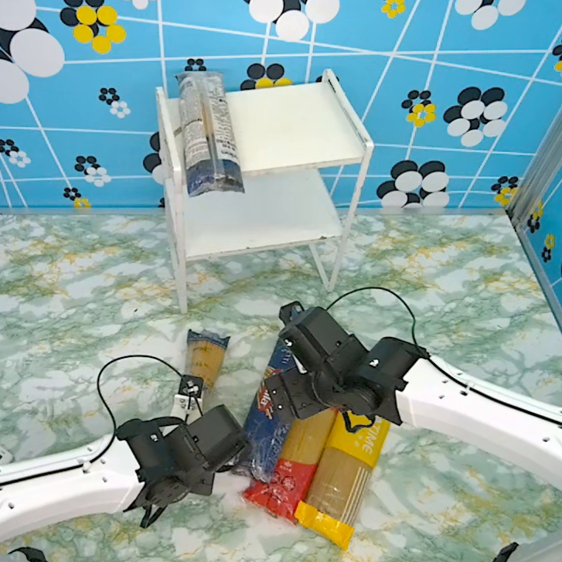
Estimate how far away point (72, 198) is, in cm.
125.0
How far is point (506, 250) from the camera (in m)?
1.15
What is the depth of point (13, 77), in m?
1.02
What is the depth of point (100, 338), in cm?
103.5
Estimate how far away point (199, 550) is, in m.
0.81
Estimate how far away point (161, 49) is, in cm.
98.8
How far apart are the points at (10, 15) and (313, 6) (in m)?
0.50
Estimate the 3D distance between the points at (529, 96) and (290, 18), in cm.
47.4
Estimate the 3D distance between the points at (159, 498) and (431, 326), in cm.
65.7
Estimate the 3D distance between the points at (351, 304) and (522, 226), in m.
0.48
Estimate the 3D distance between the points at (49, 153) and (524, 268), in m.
0.98
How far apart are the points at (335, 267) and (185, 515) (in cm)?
49.1
